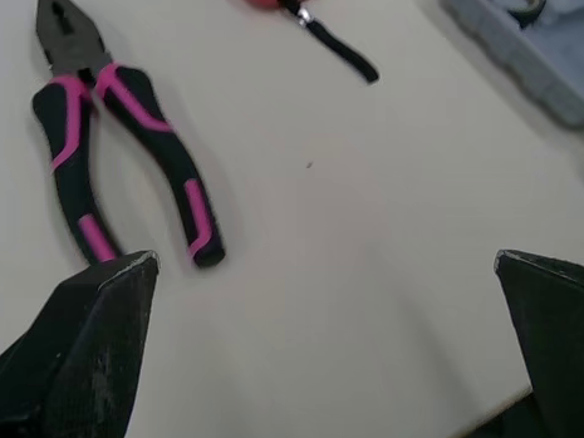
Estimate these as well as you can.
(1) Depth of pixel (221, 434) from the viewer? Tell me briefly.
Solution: Pixel (221, 434) appears at a camera distance of 16.0 cm.
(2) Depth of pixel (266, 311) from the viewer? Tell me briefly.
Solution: Pixel (266, 311) appears at a camera distance of 18.3 cm.
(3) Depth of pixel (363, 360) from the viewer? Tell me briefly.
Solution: Pixel (363, 360) appears at a camera distance of 18.0 cm.
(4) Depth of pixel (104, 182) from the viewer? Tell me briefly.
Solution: Pixel (104, 182) appears at a camera distance of 19.5 cm.
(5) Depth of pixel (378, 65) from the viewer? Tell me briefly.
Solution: Pixel (378, 65) appears at a camera distance of 25.1 cm.
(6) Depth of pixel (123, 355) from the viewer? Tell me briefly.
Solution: Pixel (123, 355) appears at a camera distance of 8.0 cm.
